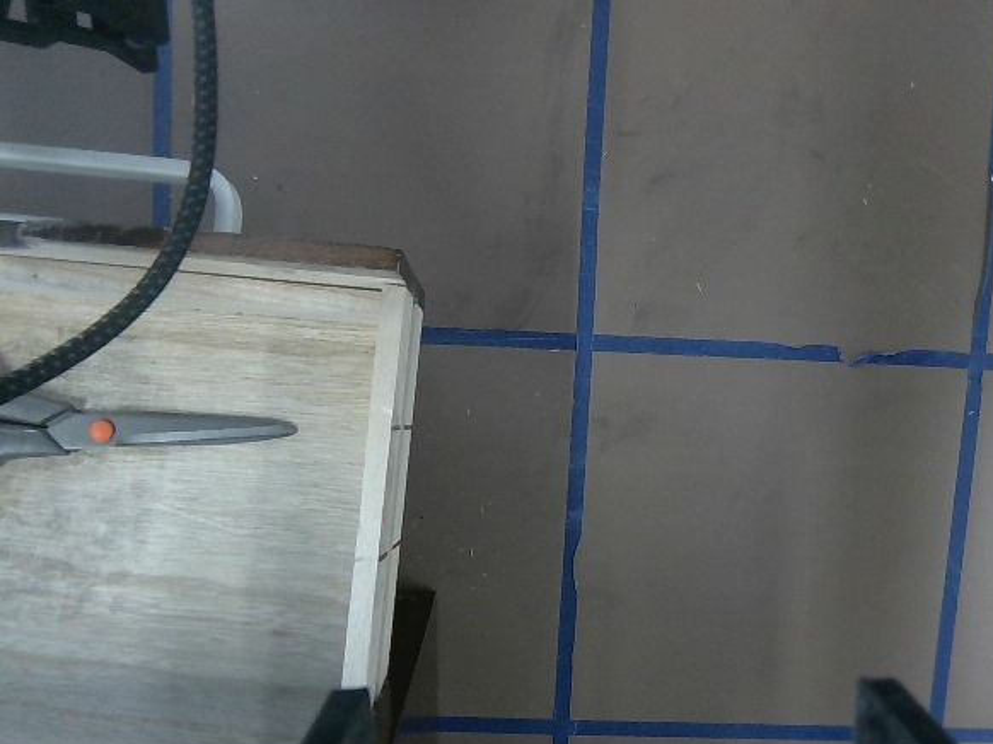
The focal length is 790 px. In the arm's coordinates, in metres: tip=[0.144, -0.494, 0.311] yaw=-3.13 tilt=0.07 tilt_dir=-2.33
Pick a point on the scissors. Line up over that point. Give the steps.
Scissors: pixel (40, 427)
Going straight down, the gripper lands at: (548, 481)
Gap right in the image: about -0.224 m
Gap up in the image: about 0.048 m
Image right, in the arm's axes = (cos(yaw), sin(yaw)) = (cos(-3.13), sin(-3.13)) = (-1.000, -0.012)
Image up, in the arm's axes = (-sin(yaw), cos(yaw)) = (0.012, -1.000)
Move = gap right * image right + gap up * image up = -0.224 * (-1.000, -0.012) + 0.048 * (0.012, -1.000) = (0.225, -0.045) m
Goal = tip + move = (0.144, -0.494) + (0.225, -0.045) = (0.369, -0.539) m
Length of the move = sqrt(0.225^2 + (-0.045)^2) = 0.229 m
Already lined up (within 0.02 m)? 0.229 >= 0.02, so no
